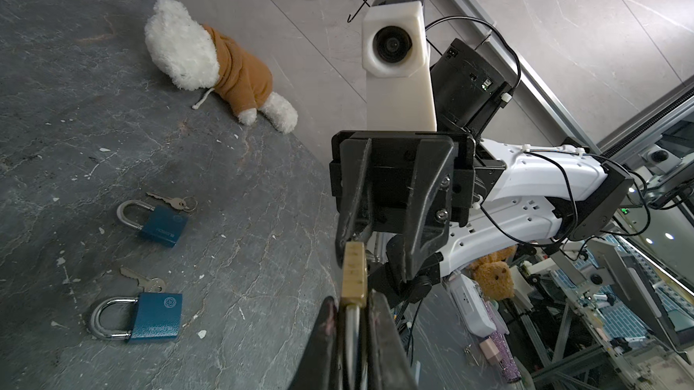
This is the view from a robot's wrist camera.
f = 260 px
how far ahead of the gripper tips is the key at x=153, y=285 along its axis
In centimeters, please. Approximately 11.9 cm.
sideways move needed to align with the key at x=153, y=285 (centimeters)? That's 19.3 cm to the left.
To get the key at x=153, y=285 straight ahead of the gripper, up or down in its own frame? In the gripper's frame, the vertical direction toward the key at x=153, y=285 is down.
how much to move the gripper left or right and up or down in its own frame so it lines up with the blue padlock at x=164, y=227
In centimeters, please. It's 20.3 cm to the left and 9.5 cm down in the gripper's frame.
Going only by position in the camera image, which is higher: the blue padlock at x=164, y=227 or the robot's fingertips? In the camera image, the blue padlock at x=164, y=227 appears higher than the robot's fingertips.
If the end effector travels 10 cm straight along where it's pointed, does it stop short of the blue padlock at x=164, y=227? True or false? True.
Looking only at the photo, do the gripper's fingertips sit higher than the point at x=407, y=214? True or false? False.
